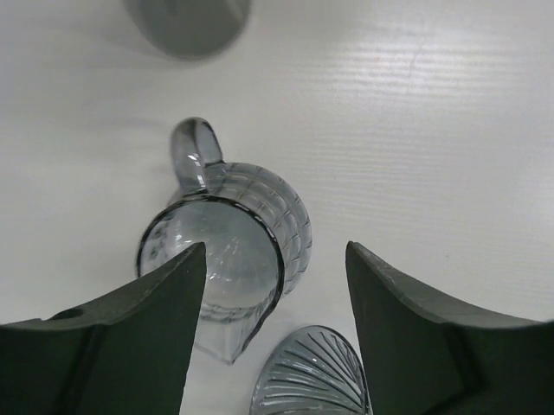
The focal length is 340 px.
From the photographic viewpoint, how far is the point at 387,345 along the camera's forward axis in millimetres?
94

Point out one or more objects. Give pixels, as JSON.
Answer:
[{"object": "ribbed glass pitcher", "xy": [229, 246]}]

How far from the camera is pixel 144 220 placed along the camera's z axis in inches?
10.51

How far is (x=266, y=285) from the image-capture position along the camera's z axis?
260 millimetres

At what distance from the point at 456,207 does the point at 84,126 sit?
0.29 meters

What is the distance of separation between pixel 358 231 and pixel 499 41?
167mm

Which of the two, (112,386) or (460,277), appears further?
(460,277)

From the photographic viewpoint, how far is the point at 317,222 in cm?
25.9

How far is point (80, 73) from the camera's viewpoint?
256 millimetres

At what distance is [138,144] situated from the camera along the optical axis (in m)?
0.26

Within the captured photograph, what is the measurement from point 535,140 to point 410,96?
96 mm

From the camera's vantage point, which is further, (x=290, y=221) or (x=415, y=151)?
(x=415, y=151)

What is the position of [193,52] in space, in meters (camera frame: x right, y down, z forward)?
(-0.064, -0.117, 0.248)

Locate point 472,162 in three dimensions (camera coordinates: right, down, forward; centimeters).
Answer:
(14.2, -3.6, 24.8)

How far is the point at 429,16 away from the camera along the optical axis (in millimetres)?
237

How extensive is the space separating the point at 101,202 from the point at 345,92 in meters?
0.21

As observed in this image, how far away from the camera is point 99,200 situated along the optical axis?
26.7cm

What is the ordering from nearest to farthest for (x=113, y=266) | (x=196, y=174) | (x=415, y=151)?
(x=196, y=174) < (x=415, y=151) < (x=113, y=266)
